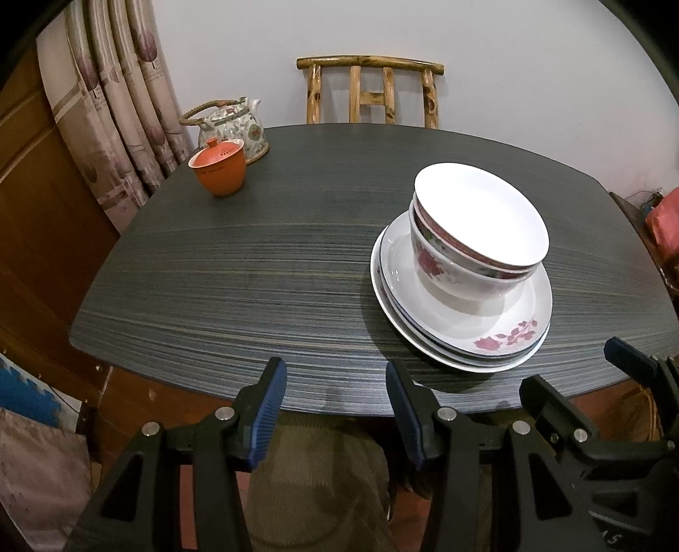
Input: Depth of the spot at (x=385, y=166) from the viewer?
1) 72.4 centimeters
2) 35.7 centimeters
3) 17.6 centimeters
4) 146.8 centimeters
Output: 2
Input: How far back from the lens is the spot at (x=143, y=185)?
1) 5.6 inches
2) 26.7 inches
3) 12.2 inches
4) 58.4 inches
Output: 2
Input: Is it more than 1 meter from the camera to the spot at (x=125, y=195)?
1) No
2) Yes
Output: 1
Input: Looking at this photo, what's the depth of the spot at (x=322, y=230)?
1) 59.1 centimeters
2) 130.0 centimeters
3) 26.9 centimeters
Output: 3
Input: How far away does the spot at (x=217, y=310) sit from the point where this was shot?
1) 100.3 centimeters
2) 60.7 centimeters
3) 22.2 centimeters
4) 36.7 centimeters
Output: 3
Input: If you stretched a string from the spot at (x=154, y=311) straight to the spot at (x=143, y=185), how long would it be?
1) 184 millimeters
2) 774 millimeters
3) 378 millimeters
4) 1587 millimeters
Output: 2
